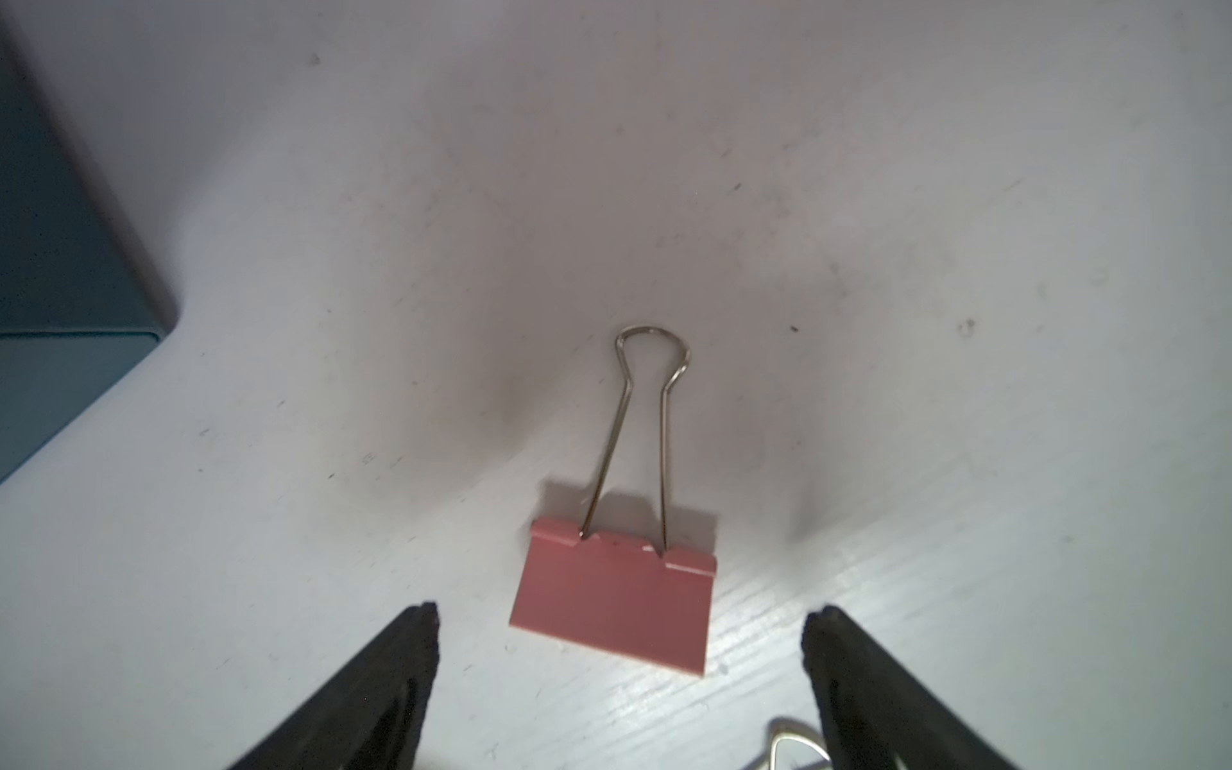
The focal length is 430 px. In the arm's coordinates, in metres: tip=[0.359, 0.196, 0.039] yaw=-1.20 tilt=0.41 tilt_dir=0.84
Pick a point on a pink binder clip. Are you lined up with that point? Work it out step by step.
Pink binder clip: at (609, 595)
Spot straight below the gripper: (637, 571)
Error right in the picture ≈ -0.008 m
Error up in the picture ≈ -0.006 m
Picture right, in the arm's axes = (cos(yaw), sin(yaw)) = (cos(-1.20), sin(-1.20)) = (0.362, -0.932)
Picture up, in the arm's axes = (-sin(yaw), cos(yaw)) = (0.932, 0.362)
Move = error right × picture right + error up × picture up = -0.008 × (0.362, -0.932) + (-0.006) × (0.932, 0.362) = (-0.008, 0.005) m
New position = tip + move = (0.359, 0.196) + (-0.008, 0.005) = (0.351, 0.201) m
Distance to move = √((-0.008)² + 0.005²) = 0.009 m
Lined up (within 0.02 m)? 0.009 < 0.02, so yes
